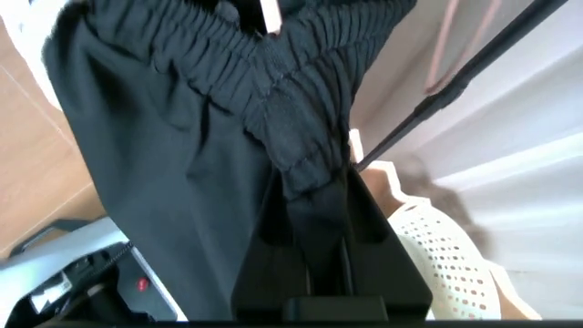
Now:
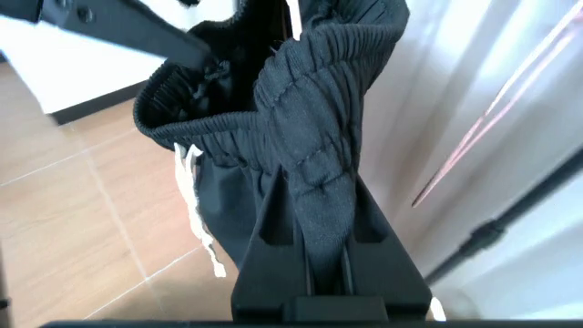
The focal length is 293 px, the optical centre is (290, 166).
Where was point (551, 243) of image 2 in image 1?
[505, 100]
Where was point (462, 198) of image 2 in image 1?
[424, 57]
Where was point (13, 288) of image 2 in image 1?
out of view
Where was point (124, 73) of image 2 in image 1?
out of view
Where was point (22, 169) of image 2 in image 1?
out of view
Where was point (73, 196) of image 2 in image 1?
out of view
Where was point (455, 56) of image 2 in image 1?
out of view
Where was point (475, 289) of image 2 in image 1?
[427, 150]
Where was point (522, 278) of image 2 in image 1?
[471, 136]
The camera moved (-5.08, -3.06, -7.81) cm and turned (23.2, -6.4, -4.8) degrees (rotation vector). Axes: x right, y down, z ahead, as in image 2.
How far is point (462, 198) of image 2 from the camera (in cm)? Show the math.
Same point in image 1: (424, 57)
Lens distortion: small
Without the rotation = (424, 57) rotated by (-23.2, 6.4, 4.8) degrees = (461, 190)
Disparity in y = 190 − 198 = -8 px, too small to triangulate
Depth by eye ≈ 81.0 cm
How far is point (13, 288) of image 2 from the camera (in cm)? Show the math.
Same point in image 1: out of view, so can't triangulate
Depth by eye ≈ 106.6 cm
